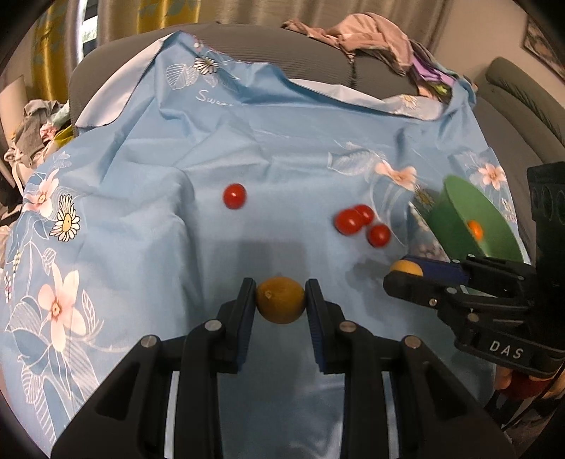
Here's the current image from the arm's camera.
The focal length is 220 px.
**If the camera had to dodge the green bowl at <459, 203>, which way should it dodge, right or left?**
Left

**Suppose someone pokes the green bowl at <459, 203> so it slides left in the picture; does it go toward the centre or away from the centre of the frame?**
Toward the centre

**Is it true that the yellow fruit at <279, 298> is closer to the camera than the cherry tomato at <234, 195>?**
Yes

